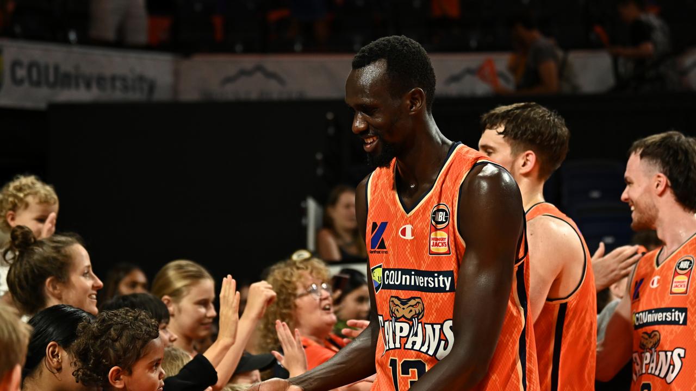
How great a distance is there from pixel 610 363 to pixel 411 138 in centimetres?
186

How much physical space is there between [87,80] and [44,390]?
777cm

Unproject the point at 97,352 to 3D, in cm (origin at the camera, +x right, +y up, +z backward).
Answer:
(-94, -59, -320)

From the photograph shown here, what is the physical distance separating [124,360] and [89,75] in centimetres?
778

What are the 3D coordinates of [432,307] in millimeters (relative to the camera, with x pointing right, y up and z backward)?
(244, -323, -2463)

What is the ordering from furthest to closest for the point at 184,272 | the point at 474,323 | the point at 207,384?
the point at 184,272, the point at 207,384, the point at 474,323

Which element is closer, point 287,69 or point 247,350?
point 247,350

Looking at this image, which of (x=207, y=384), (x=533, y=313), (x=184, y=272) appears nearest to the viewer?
(x=533, y=313)

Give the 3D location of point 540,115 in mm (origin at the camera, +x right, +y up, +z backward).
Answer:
(767, 318, -3402)

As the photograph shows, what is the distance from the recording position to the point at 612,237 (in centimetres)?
922

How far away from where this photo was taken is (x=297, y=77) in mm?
10734

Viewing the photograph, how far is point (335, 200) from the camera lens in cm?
773

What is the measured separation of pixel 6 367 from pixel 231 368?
2.03m

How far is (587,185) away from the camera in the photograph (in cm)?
959

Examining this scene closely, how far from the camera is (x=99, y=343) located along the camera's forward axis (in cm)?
320

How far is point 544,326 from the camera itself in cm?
314

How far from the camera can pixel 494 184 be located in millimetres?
2381

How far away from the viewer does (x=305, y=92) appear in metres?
10.7

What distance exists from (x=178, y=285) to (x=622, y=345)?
2446 mm

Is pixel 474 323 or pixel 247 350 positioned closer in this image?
pixel 474 323

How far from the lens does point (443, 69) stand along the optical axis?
415 inches

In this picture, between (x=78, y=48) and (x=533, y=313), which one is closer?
(x=533, y=313)

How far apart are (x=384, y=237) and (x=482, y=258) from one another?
1.21ft
